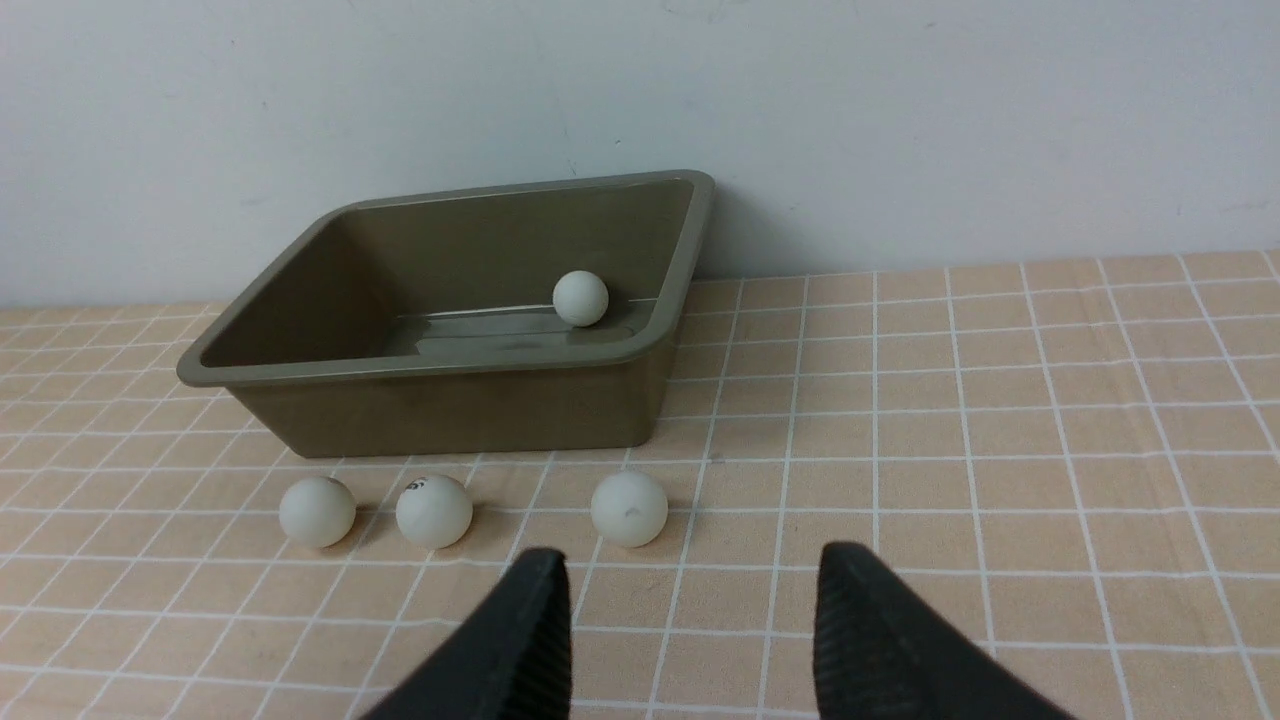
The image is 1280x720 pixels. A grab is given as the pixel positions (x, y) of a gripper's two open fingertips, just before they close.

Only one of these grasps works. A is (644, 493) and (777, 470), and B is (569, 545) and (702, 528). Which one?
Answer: B

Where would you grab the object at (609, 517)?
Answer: [[572, 549], [696, 502]]

